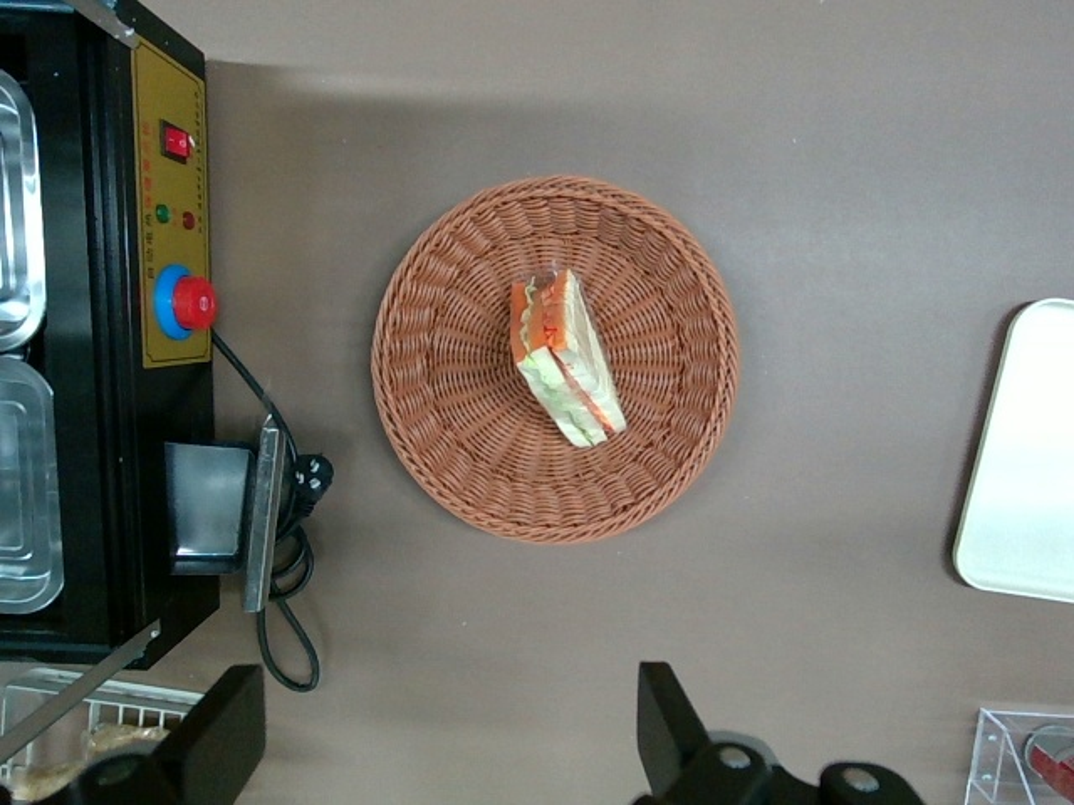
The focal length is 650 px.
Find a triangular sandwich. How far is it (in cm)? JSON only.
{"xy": [569, 356], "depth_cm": 44.6}
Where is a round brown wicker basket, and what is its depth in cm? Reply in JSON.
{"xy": [672, 455], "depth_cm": 54.5}
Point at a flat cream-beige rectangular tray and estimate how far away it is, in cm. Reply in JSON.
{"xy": [1024, 455], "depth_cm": 57.5}
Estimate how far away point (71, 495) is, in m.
0.45
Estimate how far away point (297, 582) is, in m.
0.60
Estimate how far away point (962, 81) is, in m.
0.54
